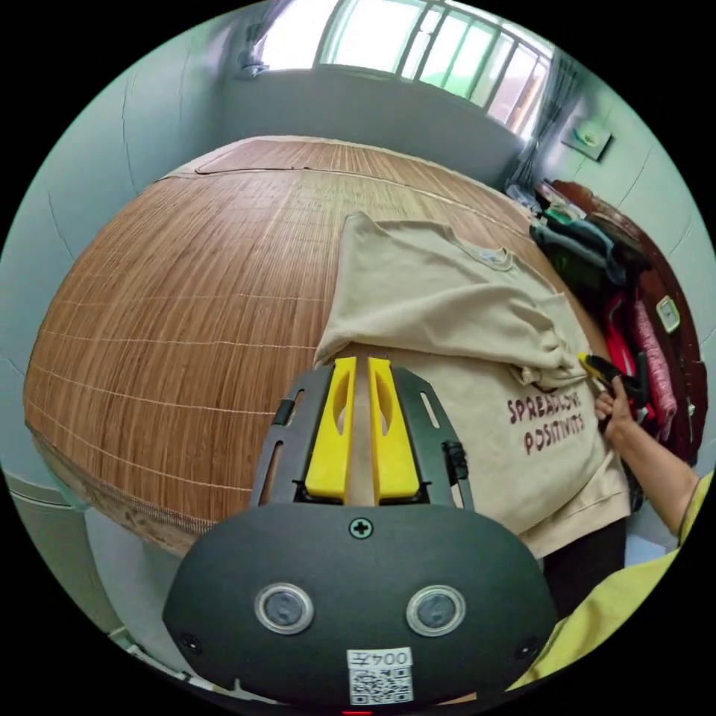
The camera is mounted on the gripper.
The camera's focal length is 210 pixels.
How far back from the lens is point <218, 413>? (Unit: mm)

~168 millimeters.

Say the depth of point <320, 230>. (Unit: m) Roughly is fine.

~0.32 meters.

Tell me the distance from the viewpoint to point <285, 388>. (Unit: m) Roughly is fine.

~0.19 meters.

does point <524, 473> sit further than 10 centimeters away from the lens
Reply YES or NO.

YES.

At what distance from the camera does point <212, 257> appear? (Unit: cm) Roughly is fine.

~25 centimeters.

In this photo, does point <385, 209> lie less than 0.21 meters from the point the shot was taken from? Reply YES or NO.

NO.

